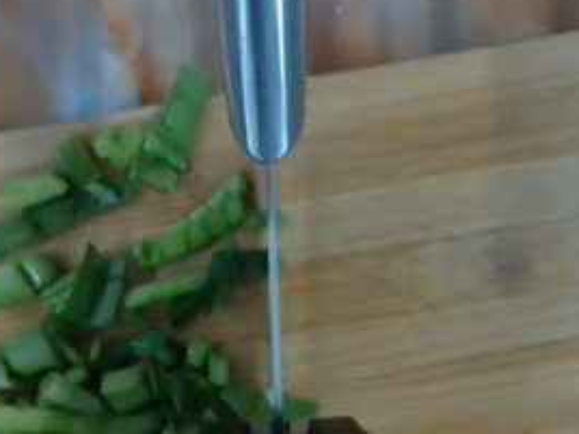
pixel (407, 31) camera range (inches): 13
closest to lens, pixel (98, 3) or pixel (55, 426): pixel (55, 426)
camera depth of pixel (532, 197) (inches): 12
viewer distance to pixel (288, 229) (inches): 12
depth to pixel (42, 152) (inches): 12
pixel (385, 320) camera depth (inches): 12
